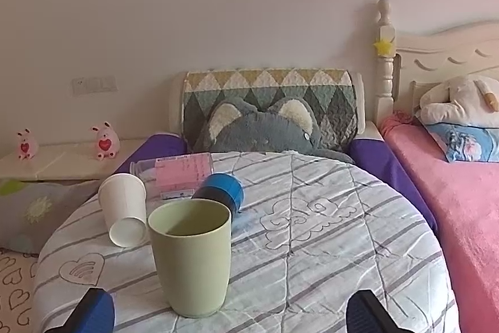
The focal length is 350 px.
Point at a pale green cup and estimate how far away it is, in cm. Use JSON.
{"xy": [207, 271], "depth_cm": 31.3}
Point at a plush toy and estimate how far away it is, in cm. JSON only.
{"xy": [477, 100], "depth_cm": 101.4}
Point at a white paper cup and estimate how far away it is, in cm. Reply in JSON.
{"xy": [122, 193], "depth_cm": 46.4}
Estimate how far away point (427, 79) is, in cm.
122.1
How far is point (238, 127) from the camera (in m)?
1.175
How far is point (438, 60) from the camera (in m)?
1.173
